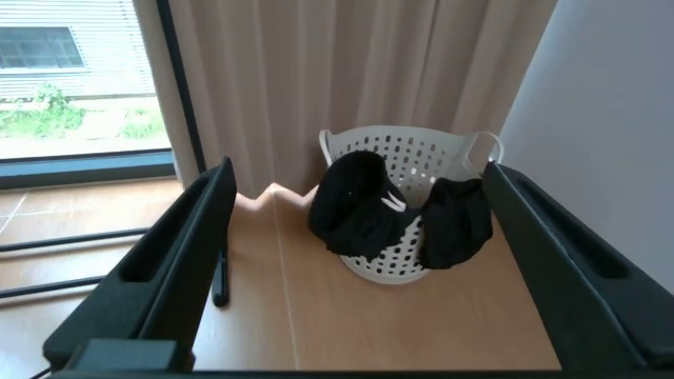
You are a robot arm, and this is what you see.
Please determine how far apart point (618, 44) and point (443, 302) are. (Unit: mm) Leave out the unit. 786
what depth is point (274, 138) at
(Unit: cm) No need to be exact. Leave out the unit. 104
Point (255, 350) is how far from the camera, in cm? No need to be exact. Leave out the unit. 84
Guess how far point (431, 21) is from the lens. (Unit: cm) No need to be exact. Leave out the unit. 90
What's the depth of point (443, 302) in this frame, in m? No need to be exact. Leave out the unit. 0.93
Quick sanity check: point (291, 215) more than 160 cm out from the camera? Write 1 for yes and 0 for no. 0
